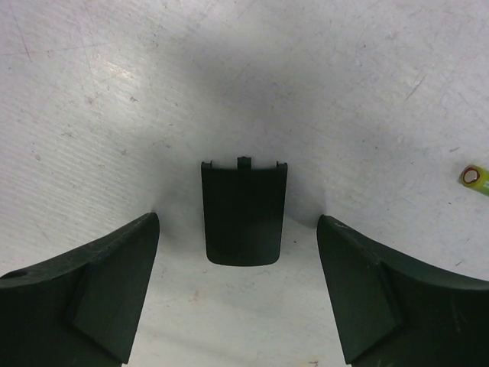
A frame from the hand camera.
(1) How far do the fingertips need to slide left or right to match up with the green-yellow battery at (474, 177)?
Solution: It's 10.9 cm to the right.
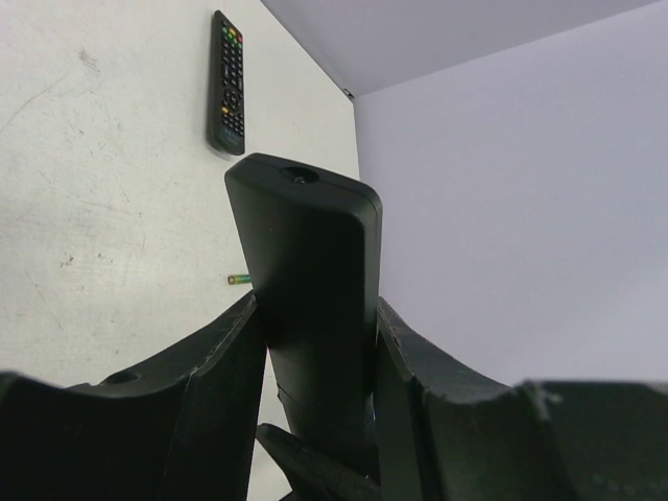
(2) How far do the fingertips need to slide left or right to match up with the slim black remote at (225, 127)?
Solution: It's 12.0 cm to the left.
